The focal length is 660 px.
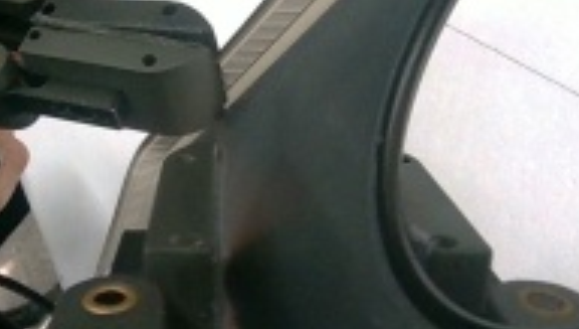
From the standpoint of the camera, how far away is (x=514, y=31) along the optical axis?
22.7 centimetres

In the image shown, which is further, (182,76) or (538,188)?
(538,188)

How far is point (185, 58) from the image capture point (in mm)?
130

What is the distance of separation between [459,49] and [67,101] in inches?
5.91

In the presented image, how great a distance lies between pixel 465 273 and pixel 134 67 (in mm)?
78

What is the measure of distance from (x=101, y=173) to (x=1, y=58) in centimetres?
20.5

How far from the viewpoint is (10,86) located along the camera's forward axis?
5.20 inches

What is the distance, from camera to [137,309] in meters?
0.066

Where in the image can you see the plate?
(312, 76)

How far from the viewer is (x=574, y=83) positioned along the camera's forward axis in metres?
0.206

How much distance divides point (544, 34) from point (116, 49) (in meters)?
0.149

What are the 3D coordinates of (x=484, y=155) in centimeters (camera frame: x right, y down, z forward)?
(6.0, -0.3, 21.2)

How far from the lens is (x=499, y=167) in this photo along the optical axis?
0.681 ft

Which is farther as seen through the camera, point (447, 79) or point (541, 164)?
point (447, 79)

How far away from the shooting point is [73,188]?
13.28 inches

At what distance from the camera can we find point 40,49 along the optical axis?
129mm

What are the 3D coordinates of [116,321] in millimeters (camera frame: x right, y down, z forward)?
(-17, 16, 64)
